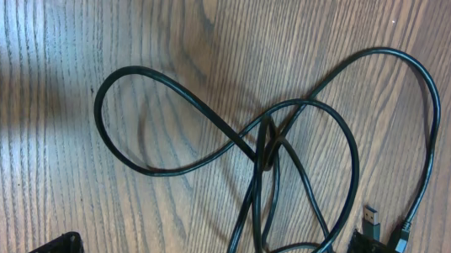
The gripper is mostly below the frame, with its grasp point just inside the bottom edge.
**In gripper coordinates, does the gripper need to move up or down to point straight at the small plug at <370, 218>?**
down

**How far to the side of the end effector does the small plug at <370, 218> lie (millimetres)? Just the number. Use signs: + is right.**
144

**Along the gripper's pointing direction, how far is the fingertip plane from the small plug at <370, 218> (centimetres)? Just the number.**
13.2

